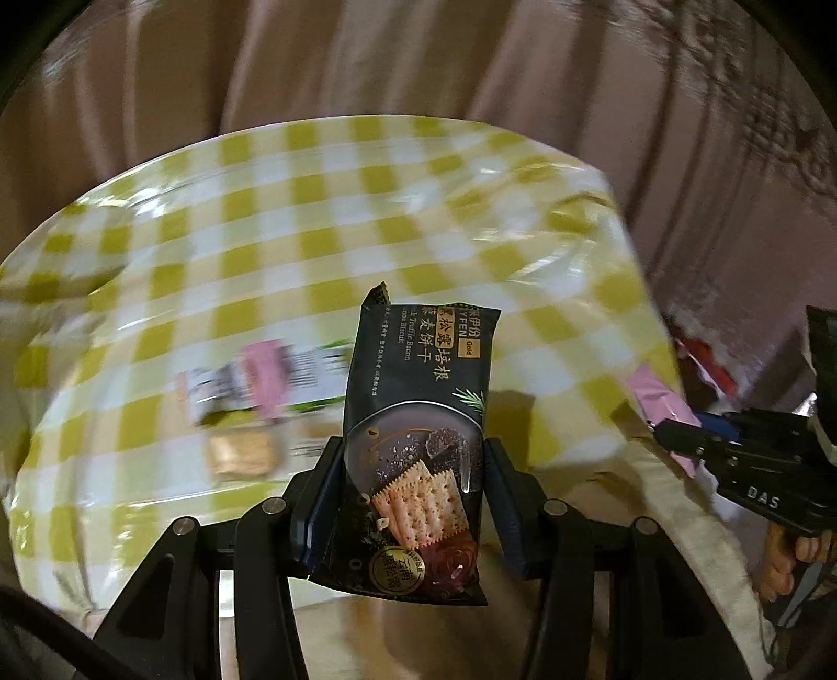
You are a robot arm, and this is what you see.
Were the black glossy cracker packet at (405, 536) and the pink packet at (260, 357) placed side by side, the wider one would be the black glossy cracker packet.
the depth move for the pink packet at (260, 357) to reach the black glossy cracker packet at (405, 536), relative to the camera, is closer
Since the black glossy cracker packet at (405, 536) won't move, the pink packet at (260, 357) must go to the right in the image to meet it.
